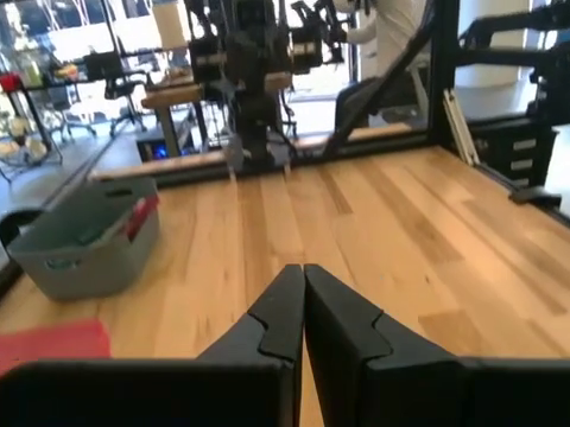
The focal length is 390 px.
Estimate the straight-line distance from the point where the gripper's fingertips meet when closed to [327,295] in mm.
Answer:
25

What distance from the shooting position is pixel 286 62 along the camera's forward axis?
22.01 inches

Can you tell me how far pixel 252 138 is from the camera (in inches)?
29.32

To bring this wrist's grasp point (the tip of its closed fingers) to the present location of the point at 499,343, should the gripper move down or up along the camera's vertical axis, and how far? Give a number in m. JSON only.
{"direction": "down", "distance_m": 0.092}

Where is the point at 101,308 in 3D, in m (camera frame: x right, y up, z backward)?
(-0.217, -0.113, -0.443)

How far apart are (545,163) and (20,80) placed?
4.548m

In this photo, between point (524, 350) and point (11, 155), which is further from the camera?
point (11, 155)

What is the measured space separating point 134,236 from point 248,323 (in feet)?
1.490

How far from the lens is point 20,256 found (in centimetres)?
41.8

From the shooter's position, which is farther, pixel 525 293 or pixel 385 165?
pixel 385 165

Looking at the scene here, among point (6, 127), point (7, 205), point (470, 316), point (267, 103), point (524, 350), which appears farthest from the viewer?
point (6, 127)

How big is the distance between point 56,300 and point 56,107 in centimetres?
447.0

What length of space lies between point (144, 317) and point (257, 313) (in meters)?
0.391

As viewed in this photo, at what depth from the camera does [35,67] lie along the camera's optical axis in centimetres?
380.3

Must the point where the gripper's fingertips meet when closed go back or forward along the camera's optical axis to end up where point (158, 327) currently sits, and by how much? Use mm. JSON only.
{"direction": "forward", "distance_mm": 293}

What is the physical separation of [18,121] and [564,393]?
5.006 meters

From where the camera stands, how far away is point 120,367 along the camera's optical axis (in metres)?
0.035

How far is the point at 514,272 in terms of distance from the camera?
41.5 cm

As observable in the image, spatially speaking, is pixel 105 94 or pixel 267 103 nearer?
pixel 267 103

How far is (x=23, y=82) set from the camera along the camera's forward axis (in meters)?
3.825

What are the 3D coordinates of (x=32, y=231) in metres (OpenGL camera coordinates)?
(-0.328, -0.024, -0.483)

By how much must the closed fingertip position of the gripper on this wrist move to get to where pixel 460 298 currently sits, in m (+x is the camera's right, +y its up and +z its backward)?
(0.170, -0.065, -0.280)

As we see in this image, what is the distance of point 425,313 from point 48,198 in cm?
363.7

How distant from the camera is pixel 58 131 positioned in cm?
429.2

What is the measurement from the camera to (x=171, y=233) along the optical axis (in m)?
0.589

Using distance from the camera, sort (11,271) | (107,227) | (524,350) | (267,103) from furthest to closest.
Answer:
(267,103) → (107,227) → (11,271) → (524,350)

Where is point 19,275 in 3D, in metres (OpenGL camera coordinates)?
(-0.379, -0.089, -0.528)
